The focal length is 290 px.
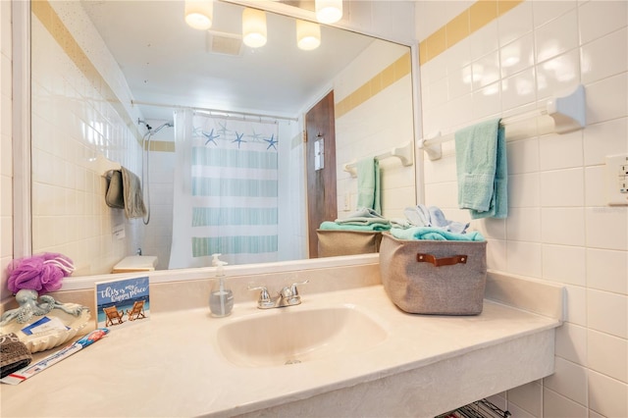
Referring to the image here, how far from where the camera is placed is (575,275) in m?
0.77

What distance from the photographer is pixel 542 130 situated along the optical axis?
2.75ft

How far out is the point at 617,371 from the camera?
69 centimetres

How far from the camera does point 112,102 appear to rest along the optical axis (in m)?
1.04

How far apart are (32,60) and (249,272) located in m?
0.88

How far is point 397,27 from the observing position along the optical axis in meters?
1.31

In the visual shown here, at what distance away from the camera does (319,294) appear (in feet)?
3.45

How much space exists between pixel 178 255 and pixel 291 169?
0.62 metres

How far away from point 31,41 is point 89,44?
184mm

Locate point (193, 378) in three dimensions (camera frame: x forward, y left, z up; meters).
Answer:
(0.54, 0.22, -0.31)

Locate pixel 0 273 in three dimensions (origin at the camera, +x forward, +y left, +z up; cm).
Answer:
(73, 79, -16)

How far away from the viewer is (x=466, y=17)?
3.53 ft

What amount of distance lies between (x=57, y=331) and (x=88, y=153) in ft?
1.91

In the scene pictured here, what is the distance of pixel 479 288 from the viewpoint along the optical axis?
84 cm

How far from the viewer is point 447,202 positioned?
47.0 inches

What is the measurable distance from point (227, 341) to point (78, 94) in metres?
0.93

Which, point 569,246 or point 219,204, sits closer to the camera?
point 569,246

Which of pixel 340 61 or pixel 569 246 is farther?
pixel 340 61

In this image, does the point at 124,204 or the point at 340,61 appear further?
the point at 340,61

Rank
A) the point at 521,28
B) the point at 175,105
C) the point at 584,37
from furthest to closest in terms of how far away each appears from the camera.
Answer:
the point at 175,105
the point at 521,28
the point at 584,37

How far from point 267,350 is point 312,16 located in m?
1.26

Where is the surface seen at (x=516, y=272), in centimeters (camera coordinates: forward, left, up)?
(93, -65, -20)

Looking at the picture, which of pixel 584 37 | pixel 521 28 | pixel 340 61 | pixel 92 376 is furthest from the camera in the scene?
pixel 340 61
